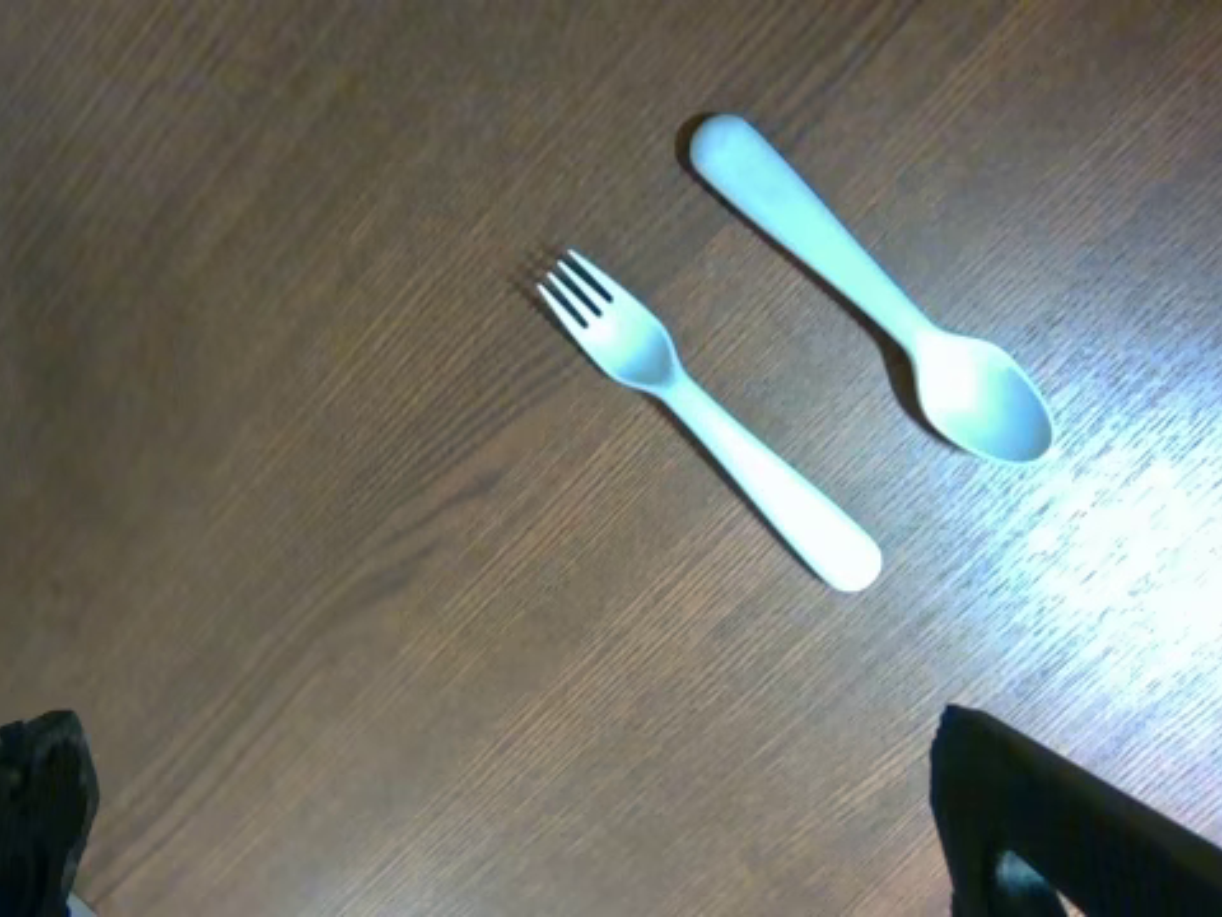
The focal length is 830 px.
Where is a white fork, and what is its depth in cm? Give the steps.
Position in the image: (609, 322)
Edges: (554, 268), (869, 583)
Apparent size = sqrt((869 - 554)^2 + (583 - 268)^2) = 445 px
Physical size ≈ 16.0 cm
Distance from the camera = focal length * physical size / apparent size = 830 * 16.0 / 445 = 29.8 cm
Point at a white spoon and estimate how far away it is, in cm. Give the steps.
Position in the image: (983, 403)
Edges: (703, 123), (1036, 456)
Apparent size = sqrt((1036 - 703)^2 + (456 - 123)^2) = 471 px
Physical size ≈ 16.1 cm
Distance from the camera = focal length * physical size / apparent size = 830 * 16.1 / 471 = 28.4 cm
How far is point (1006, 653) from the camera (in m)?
0.30
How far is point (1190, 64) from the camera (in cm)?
26.8
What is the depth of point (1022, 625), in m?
0.30
